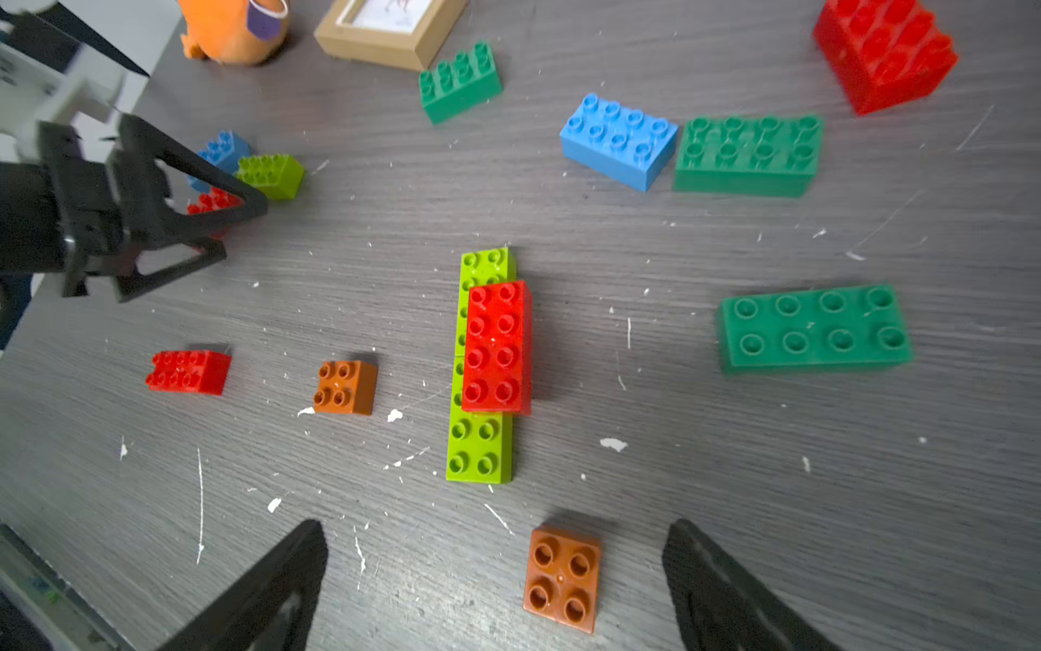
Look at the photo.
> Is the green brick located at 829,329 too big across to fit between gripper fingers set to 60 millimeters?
no
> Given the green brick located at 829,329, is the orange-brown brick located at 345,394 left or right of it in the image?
left
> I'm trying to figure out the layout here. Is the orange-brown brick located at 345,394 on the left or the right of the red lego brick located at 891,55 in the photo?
left
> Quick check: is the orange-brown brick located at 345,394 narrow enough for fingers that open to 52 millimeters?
yes
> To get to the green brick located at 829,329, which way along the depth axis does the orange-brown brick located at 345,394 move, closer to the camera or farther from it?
closer
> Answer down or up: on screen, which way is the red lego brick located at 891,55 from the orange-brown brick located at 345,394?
up
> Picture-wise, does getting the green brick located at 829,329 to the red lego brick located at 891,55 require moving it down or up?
up
